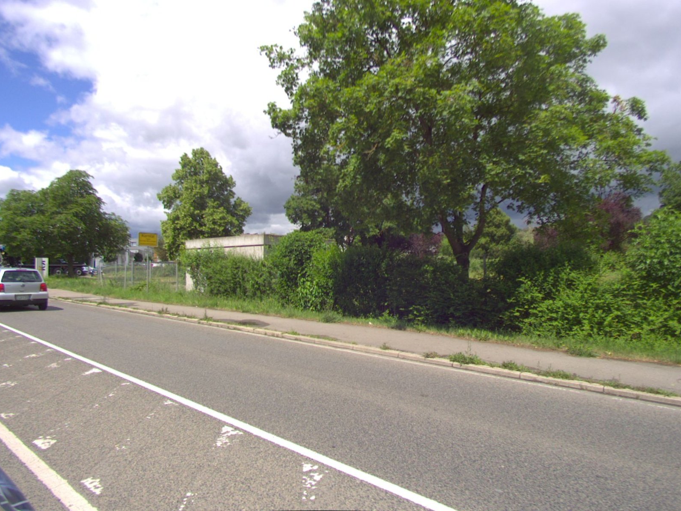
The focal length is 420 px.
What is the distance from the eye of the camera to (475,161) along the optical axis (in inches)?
347

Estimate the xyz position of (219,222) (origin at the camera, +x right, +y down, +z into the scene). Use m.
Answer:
(-10.27, -2.73, 35.67)

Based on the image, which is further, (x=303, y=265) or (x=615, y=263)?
(x=303, y=265)

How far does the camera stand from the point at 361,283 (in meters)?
12.6

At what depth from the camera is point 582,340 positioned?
27.8ft

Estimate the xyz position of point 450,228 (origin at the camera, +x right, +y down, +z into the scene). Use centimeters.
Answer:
(293, -70, 1153)

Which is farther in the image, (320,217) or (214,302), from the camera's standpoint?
(320,217)

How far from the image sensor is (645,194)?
9693mm

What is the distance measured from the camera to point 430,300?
11124mm

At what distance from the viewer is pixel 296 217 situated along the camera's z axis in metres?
40.8

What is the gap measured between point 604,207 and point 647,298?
8.44 feet

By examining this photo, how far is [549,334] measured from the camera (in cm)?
926

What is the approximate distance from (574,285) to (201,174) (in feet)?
110

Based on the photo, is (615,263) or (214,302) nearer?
(615,263)

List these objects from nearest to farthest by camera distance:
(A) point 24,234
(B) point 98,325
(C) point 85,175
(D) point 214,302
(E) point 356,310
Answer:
(B) point 98,325, (E) point 356,310, (D) point 214,302, (A) point 24,234, (C) point 85,175

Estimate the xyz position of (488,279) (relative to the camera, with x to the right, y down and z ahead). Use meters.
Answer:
(3.48, 0.54, 10.19)

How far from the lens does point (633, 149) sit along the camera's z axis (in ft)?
30.5

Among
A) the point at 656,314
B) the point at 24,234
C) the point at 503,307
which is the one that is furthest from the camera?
the point at 24,234

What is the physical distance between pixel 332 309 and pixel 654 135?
30.1 feet

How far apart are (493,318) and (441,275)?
1.61m

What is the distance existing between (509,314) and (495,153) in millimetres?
3564

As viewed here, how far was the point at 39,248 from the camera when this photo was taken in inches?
1471

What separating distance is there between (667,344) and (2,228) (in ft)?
148
